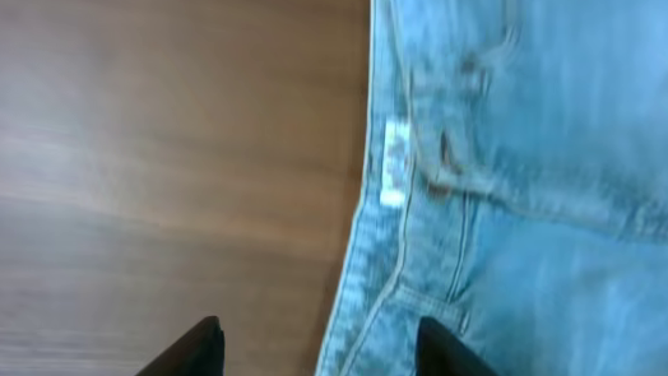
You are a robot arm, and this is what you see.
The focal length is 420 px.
Between the waistband hem at pixel 389,305 and the spot at 418,199, how far is it, in cm?
=> Between the spot at 418,199 and the waistband hem at pixel 389,305, the distance is 6.5 cm.
I want to know how far the spot at 287,158 is from the camera. Answer in cm.
=> The z-distance from the camera to the spot at 287,158 is 24.1 cm.
Quick one: depth of the spot at 511,157, in cm?
=> In this image, the depth of the spot at 511,157 is roughly 26.8 cm.
How far is the waistband hem at pixel 389,305 from where the picture was taken, in cm?
=> From the lens, the waistband hem at pixel 389,305 is about 24.1 cm away.
